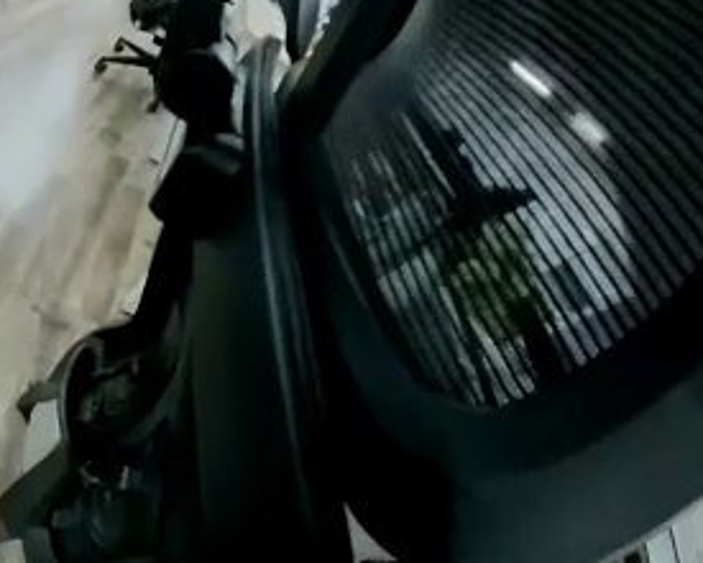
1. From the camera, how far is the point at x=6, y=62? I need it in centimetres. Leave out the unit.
122.9
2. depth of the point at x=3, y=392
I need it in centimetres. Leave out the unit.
69.2
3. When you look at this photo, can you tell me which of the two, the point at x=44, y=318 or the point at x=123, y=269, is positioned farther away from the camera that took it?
point at x=123, y=269
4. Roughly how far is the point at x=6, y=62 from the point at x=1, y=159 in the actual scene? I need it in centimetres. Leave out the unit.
67.3
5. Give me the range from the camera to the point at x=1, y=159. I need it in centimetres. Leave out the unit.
100.3
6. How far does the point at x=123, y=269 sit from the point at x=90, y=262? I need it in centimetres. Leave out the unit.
12.3
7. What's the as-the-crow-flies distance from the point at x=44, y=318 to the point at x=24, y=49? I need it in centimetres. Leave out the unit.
147.3
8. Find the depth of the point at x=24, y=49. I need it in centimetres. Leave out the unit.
135.5
